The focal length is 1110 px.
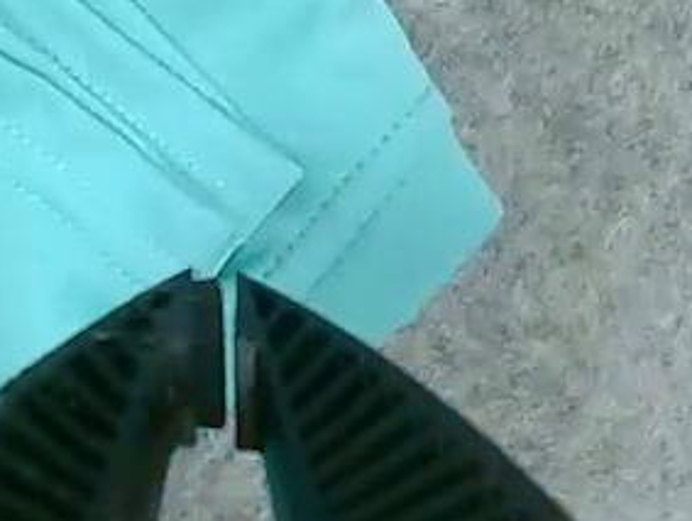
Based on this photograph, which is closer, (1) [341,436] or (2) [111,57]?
(1) [341,436]

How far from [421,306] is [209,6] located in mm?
85

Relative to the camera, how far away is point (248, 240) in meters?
0.195

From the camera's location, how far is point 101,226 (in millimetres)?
184

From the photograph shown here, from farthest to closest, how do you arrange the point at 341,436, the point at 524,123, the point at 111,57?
the point at 524,123 → the point at 111,57 → the point at 341,436

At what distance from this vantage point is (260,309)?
0.421 ft

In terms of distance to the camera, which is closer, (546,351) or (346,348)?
(346,348)

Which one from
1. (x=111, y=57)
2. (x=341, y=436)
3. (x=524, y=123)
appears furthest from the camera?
(x=524, y=123)

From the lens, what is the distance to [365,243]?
20.6 cm

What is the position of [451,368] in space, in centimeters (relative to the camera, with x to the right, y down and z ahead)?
(2.3, 2.3, 24.5)

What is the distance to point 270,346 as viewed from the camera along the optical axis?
121 millimetres

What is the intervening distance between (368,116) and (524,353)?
0.080 m

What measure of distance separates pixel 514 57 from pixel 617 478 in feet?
0.366

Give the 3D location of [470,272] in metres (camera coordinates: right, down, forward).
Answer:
(0.026, 0.002, 0.239)

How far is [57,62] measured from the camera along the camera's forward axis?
0.575ft

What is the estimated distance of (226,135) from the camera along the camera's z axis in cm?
18.8

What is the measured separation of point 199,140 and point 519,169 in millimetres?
78

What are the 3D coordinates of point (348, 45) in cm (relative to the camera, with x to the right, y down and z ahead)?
(0.1, -3.8, 19.3)

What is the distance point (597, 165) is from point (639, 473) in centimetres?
8.3

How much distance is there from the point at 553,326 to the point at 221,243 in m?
0.093

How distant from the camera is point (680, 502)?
0.291 metres

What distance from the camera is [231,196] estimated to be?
0.191m
